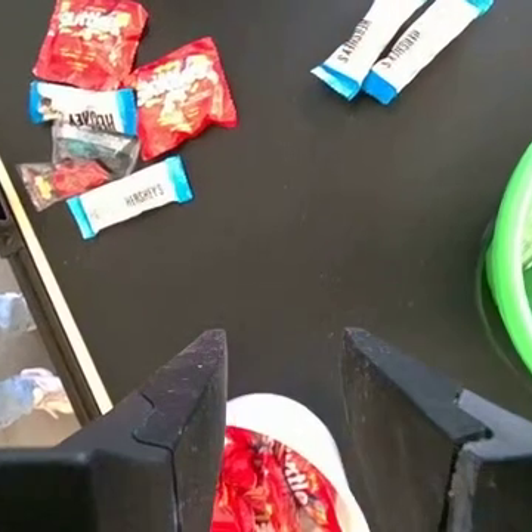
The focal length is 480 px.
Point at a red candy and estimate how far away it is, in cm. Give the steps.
Position in the image: (182, 89)
Edges: (139, 112), (224, 79)
Span in the image = √((224 - 139)² + (112 - 79)²) = 91 px
Physical span ≈ 6.7 cm
Distance = focal length · physical span / span in the image = 480 · 6.7 / 91 = 35.3 cm
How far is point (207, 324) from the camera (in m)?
0.36
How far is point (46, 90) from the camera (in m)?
0.37
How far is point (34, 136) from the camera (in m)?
0.39
